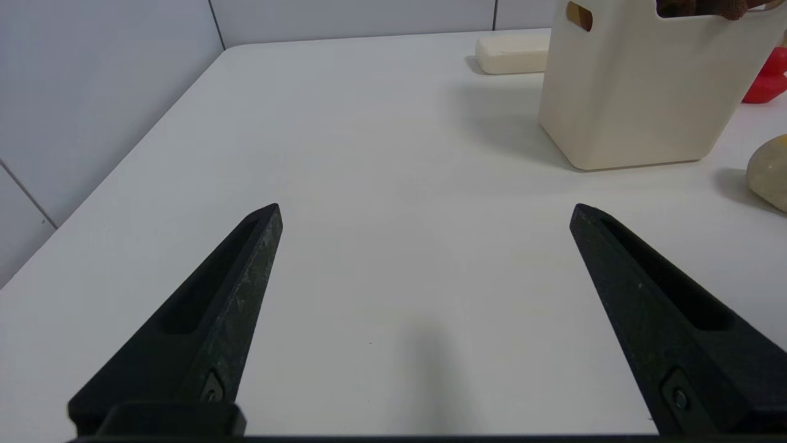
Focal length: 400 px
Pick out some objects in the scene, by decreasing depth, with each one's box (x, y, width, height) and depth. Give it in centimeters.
- cream rectangular block: [475, 34, 75, 40], 43.8 cm
- beige round object: [746, 135, 41, 77], 25.7 cm
- white plastic bin: [539, 0, 248, 170], 24.4 cm

